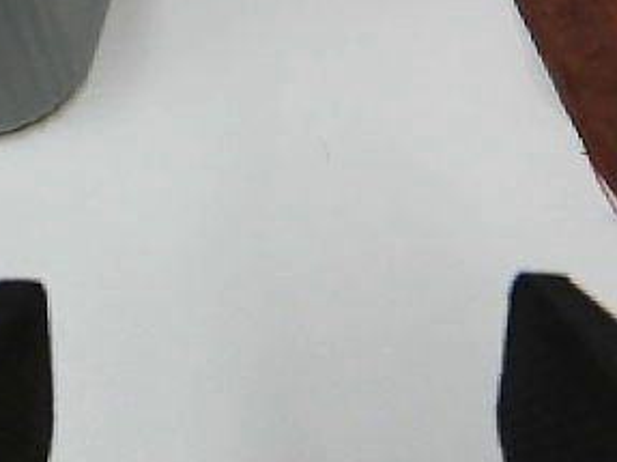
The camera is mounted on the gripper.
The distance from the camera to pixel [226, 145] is 0.459 metres.
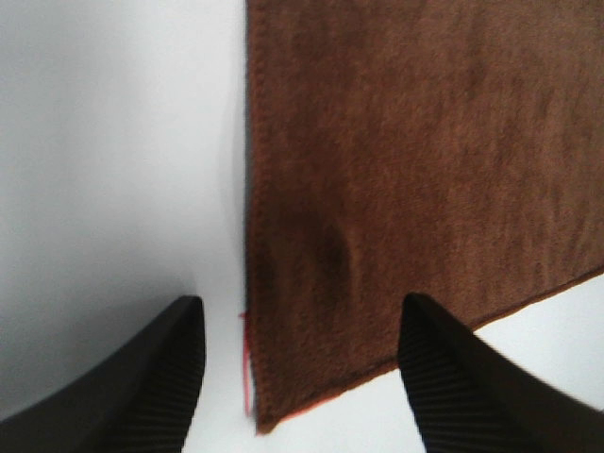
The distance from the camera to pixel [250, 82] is 0.128 metres.
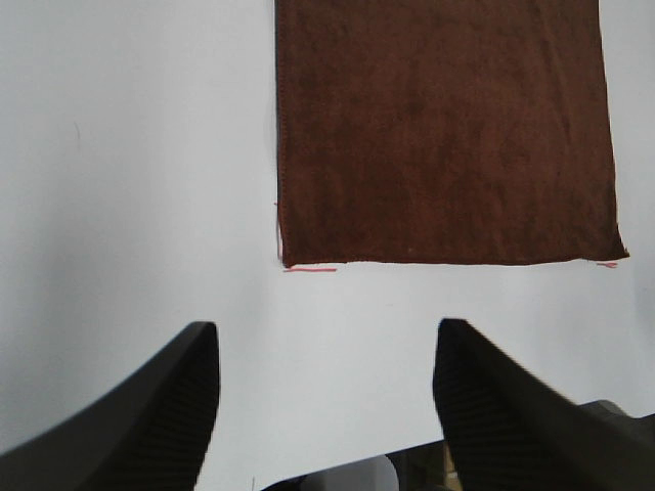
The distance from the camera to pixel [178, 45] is 0.278 metres.
